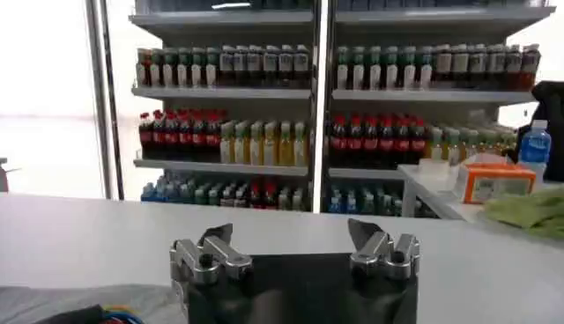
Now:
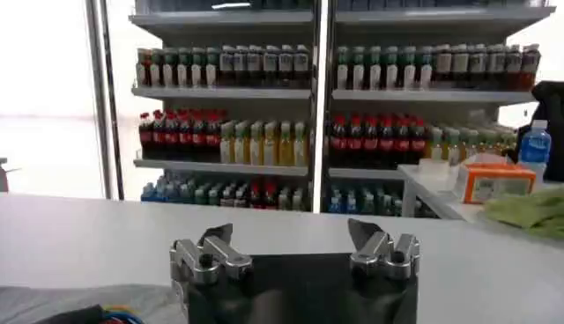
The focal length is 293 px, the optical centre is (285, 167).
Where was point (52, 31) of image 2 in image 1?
[67, 43]
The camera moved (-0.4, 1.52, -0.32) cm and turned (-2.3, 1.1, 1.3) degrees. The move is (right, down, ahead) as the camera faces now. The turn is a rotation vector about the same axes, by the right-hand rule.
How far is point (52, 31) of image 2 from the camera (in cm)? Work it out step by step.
Same point in image 1: (67, 43)
Lens distortion: small
With the camera's turn undone = (67, 43) rotated by (2.3, -1.1, -1.3) degrees = (51, 32)
Disparity in x = 51 − 52 = -1 px, too small to triangulate
Depth ≈ 202.5 cm
